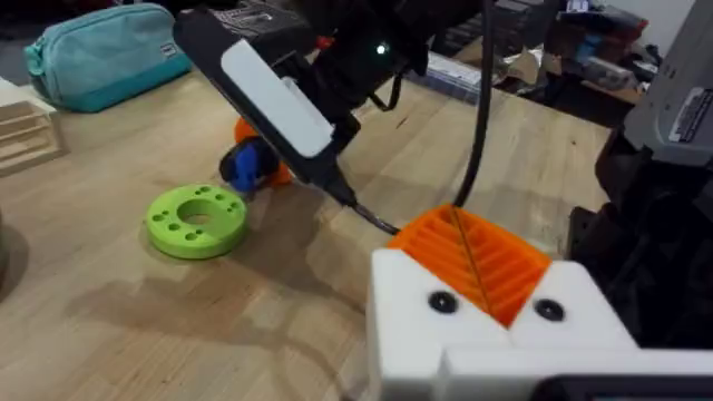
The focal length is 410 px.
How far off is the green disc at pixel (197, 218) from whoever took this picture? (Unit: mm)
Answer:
Around 392 millimetres.
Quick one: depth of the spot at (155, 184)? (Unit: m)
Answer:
Somewhere near 0.426 metres.
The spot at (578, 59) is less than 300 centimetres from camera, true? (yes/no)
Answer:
Yes
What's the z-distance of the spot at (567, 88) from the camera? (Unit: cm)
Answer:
Roughly 170.8 centimetres from the viewpoint.
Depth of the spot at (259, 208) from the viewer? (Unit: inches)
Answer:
Approximately 16.8 inches.
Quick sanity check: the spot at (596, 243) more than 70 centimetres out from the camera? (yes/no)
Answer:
No
